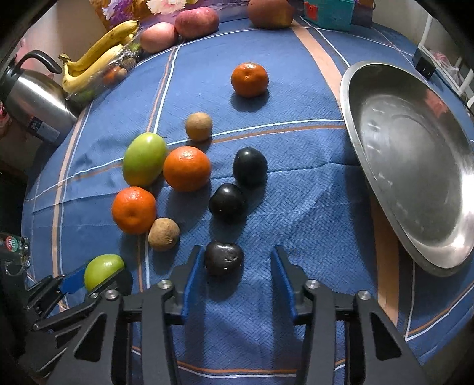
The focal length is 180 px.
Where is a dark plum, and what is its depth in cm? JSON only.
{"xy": [224, 258], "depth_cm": 11.4}
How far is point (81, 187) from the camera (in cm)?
18.7
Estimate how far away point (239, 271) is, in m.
0.13
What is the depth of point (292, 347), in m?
0.10
